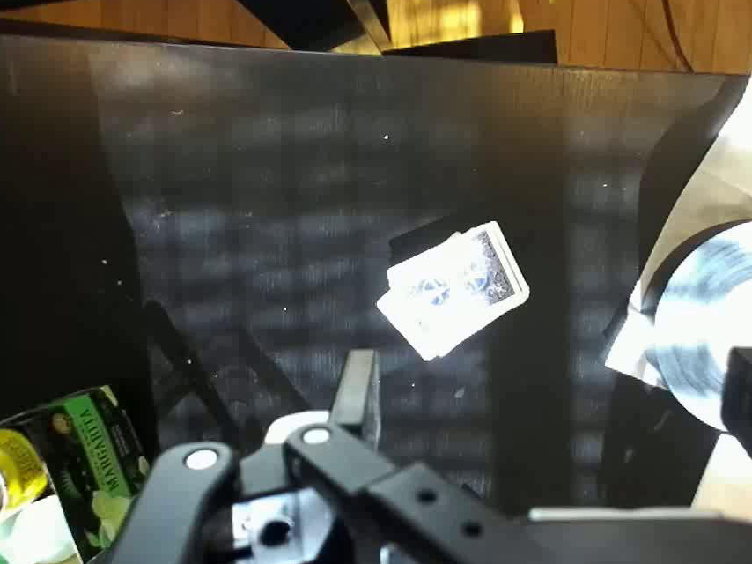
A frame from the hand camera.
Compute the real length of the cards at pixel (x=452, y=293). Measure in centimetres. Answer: 11.1
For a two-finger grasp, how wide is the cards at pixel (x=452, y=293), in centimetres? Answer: 7.8
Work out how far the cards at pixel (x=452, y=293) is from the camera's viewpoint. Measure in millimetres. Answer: 510
